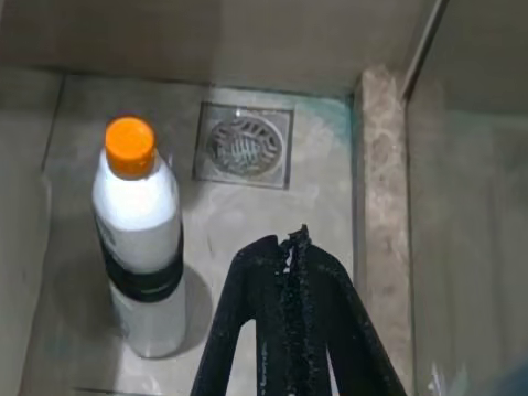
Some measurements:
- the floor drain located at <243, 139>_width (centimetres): 9.7
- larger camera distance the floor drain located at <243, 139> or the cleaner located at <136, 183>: floor drain
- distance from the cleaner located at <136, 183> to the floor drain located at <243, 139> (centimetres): 34.6
